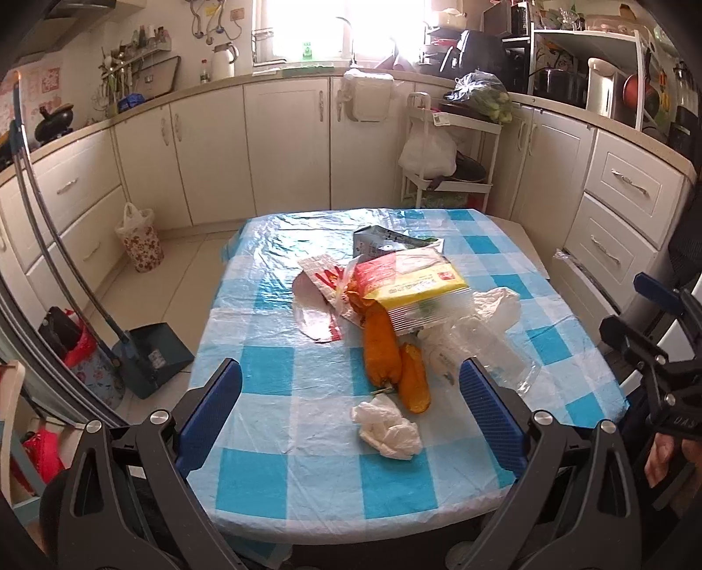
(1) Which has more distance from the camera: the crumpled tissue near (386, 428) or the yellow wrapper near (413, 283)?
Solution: The yellow wrapper, it's more distant.
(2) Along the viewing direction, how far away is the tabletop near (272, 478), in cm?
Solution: It's roughly 16.2 centimetres from the lens.
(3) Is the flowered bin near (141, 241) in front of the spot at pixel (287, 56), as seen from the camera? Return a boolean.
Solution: true
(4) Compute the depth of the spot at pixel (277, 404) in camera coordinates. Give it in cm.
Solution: Roughly 21.6 centimetres from the viewpoint.
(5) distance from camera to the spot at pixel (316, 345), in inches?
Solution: 10.7 inches.
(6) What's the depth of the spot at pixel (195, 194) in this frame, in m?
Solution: The camera is 1.125 metres from the spot at pixel (195, 194).
